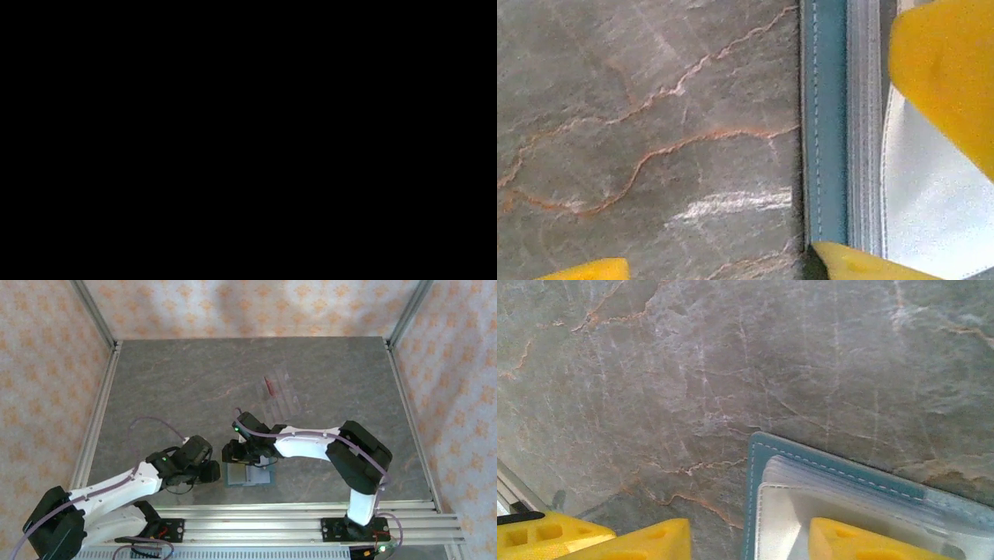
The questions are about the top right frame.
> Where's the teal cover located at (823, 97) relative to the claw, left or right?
right
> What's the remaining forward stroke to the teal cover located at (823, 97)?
~2.1 inches
